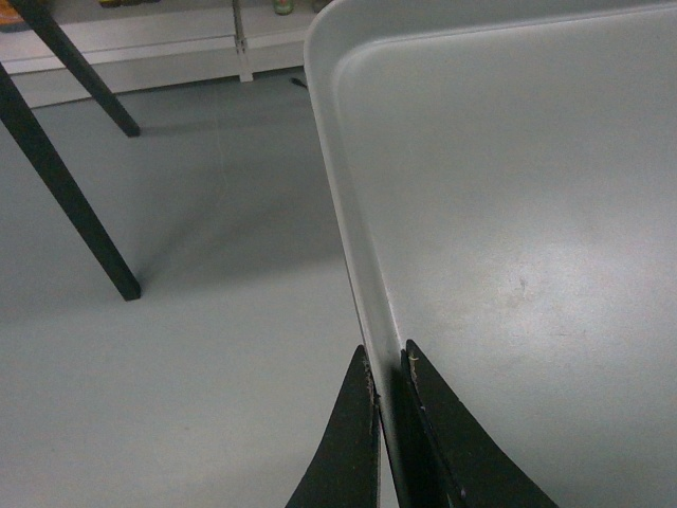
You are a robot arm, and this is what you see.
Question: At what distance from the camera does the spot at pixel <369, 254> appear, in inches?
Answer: ~4.5 in.

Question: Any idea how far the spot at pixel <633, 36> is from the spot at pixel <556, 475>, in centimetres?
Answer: ~15.5 cm.

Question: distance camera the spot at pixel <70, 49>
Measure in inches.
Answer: ~36.4 in.

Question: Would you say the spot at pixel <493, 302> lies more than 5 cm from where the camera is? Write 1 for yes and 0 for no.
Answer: 1

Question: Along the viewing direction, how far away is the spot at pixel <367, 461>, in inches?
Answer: ~2.6 in.

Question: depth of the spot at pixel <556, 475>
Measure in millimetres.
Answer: ~93 mm.

